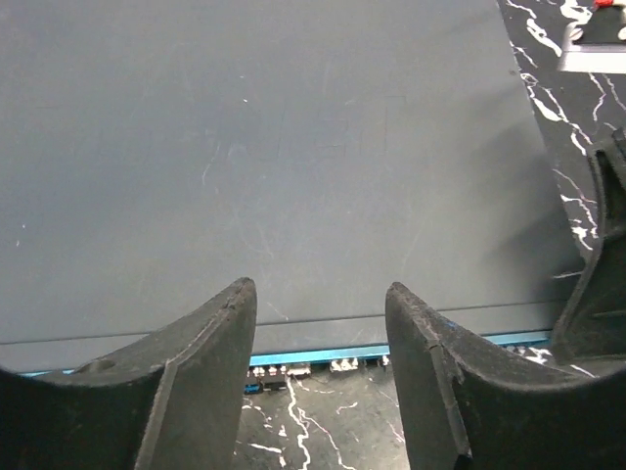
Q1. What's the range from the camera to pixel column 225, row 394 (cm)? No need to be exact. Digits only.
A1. 11

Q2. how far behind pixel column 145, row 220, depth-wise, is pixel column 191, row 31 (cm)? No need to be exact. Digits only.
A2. 6

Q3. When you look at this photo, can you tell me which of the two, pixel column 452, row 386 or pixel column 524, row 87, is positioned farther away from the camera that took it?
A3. pixel column 524, row 87

